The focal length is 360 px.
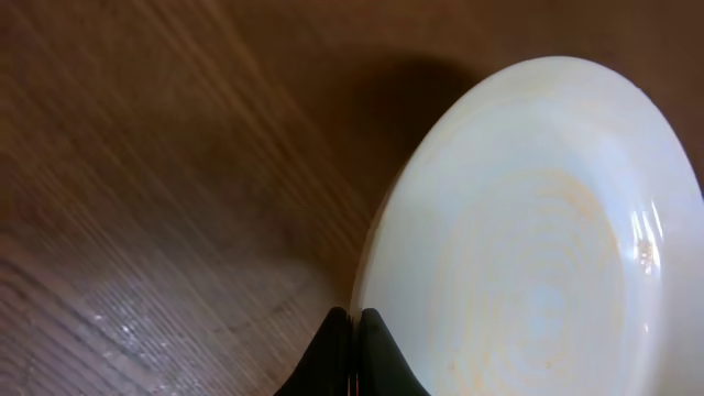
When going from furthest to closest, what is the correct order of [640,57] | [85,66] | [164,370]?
[640,57] > [164,370] > [85,66]

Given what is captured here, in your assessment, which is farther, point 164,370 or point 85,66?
point 164,370

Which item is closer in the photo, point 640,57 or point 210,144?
point 210,144

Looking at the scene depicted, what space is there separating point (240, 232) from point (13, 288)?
104 millimetres

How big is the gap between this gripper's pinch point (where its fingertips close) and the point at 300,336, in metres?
0.119

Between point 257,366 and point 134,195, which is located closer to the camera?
point 134,195

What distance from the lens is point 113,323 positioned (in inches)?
6.91

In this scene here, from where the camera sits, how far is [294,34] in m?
0.184

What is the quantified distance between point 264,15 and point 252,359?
181 millimetres

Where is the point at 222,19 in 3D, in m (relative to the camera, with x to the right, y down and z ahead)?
(-0.064, -0.088, 0.173)

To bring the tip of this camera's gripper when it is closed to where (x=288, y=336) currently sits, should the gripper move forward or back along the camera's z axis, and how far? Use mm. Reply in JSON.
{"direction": "forward", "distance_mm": 105}

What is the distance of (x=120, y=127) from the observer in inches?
6.54

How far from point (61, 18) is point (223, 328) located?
0.164 m

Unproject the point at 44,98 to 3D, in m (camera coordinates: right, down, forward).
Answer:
(-0.139, -0.045, 0.158)

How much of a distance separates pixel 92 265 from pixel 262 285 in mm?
81

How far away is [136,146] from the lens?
0.169 m

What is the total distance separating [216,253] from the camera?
0.184m

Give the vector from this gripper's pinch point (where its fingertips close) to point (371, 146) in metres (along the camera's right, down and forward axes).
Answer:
(0.011, -0.063, 0.105)

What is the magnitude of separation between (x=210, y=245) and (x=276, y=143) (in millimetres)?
63

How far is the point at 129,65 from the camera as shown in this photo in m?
0.164

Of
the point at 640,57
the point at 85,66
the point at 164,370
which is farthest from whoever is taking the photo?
the point at 640,57

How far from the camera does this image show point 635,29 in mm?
239

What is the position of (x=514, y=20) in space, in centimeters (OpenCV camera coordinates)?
(9.6, -10.7, 21.2)

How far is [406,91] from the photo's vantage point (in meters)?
0.201

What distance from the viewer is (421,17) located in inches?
7.87

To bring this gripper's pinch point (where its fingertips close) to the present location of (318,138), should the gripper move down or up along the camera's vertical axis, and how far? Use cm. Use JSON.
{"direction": "up", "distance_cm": 6.7}
